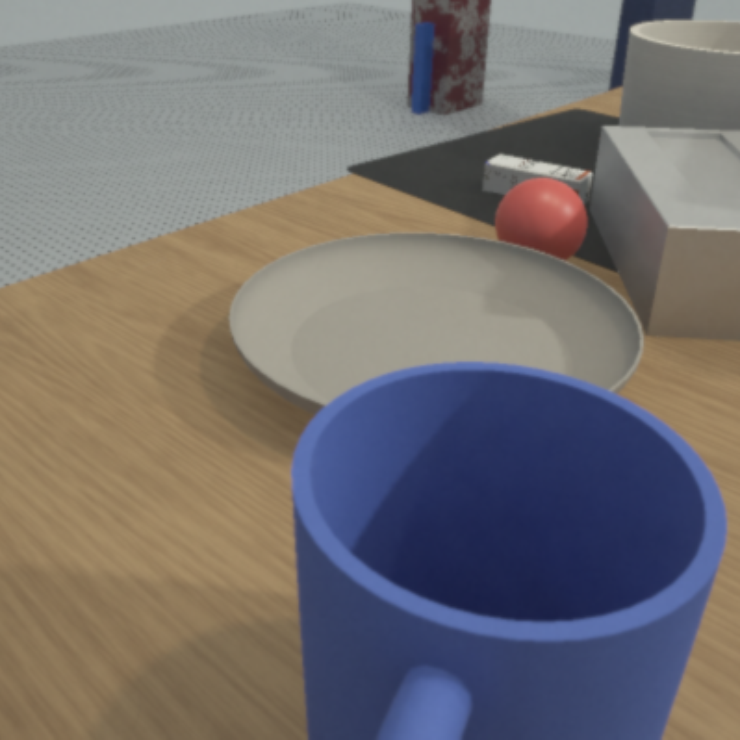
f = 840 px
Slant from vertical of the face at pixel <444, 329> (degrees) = 90
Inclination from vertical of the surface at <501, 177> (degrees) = 1
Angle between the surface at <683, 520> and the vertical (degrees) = 2
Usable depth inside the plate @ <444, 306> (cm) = 1.6
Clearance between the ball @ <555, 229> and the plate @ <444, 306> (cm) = 0.7
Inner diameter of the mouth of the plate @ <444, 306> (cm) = 14.2
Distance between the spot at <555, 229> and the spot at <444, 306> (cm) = 6.1
